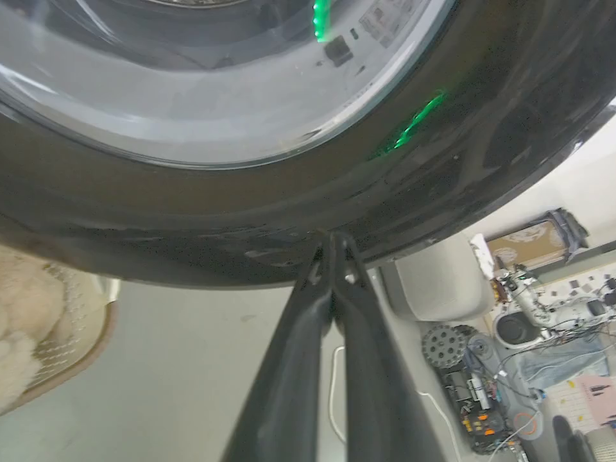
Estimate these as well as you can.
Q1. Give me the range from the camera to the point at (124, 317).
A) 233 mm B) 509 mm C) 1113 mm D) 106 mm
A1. B)

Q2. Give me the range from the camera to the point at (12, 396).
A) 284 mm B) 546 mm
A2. A)

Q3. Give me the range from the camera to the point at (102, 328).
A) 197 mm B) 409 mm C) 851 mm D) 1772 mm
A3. B)

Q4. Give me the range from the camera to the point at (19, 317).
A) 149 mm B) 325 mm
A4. B)

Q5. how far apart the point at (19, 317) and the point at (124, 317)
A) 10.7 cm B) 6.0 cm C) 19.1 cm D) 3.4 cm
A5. C)

